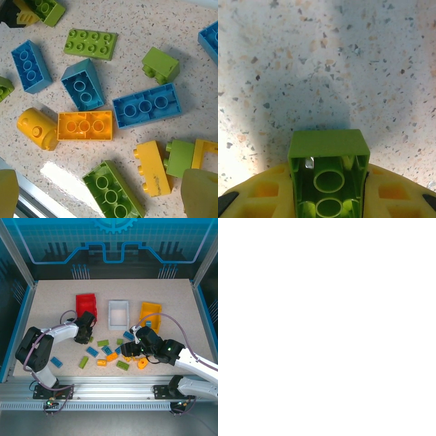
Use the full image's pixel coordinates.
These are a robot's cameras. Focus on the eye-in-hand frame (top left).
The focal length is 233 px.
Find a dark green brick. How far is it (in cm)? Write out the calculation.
Location: (114, 198)
Edges: (99, 206), (128, 187)
Span in pixels = √((128 − 99)² + (206 − 187)²) = 35 px
Actual span ≈ 3.5 cm
Depth = focal length × actual span / span in pixels = 233 × 3.5 / 35 = 23.3 cm
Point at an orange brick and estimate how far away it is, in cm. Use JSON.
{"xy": [84, 126], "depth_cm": 25.6}
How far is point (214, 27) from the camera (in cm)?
22.6
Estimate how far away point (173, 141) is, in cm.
20.8
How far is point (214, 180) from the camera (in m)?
0.078
